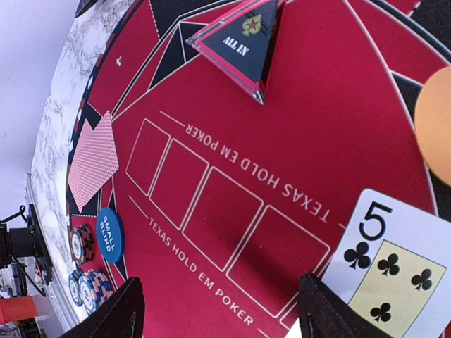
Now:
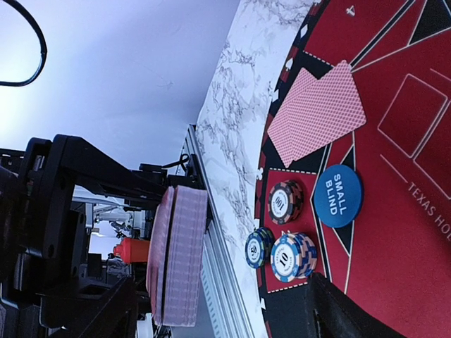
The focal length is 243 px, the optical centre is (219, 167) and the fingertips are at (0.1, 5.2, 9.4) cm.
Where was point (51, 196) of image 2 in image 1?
out of view
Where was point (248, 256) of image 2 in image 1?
[73, 296]
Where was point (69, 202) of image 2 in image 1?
out of view
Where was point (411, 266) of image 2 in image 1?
[167, 290]
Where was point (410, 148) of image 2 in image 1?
[146, 188]
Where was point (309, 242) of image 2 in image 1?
[102, 277]
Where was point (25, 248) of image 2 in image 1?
out of view
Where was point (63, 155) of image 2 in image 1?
out of view
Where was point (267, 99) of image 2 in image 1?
[67, 149]
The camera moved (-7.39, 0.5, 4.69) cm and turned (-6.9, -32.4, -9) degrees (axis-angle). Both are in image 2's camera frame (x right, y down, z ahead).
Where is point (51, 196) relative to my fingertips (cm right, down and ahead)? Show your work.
Match in image 1: out of view, so can't triangulate
Depth ≈ 10.6 cm
Right of the camera ≈ -8.8 cm
Down from the camera ≈ 1.5 cm
From the fingertips = (right, down, depth) - fingertips = (-8.8, 1.5, 10.6) - (0.1, 5.2, 9.4) = (-8.9, -3.7, 1.2) cm
Between the fingers? no
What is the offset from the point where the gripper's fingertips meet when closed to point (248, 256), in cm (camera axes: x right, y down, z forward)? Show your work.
Match in image 1: (73, 296)
Lens distortion: too large to triangulate
Depth ≈ 25.9 cm
Right of the camera ≈ 3.2 cm
Down from the camera ≈ 10.0 cm
From the fingertips = (right, down, depth) - fingertips = (3.2, 10.0, 25.9) - (0.1, 5.2, 9.4) = (3.1, 4.8, 16.5) cm
Between the fingers? no
